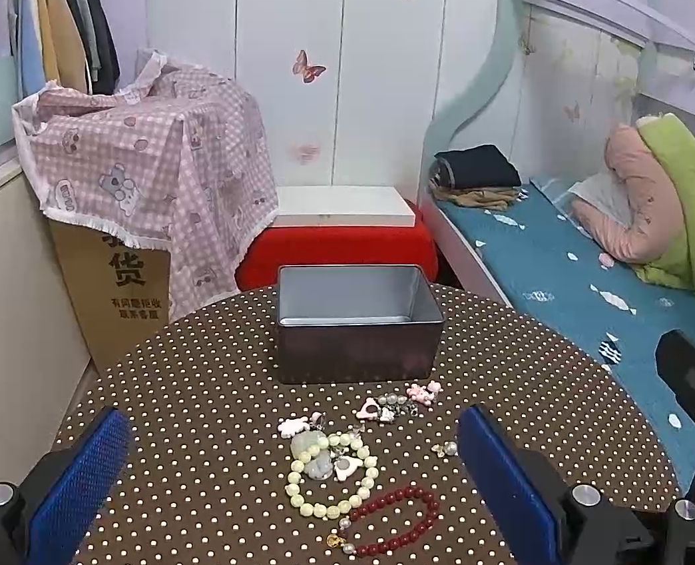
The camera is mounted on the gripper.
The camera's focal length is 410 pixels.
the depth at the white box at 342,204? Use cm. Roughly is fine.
Somewhere near 156 cm.
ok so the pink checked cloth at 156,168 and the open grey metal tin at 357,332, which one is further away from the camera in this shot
I think the pink checked cloth.
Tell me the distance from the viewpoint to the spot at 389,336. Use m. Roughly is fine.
It's 0.35 m away.
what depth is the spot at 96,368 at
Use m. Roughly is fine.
Roughly 1.18 m from the viewpoint.
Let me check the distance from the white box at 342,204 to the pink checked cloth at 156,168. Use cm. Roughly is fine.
I get 84 cm.
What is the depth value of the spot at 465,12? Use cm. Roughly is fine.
Estimated at 139 cm.
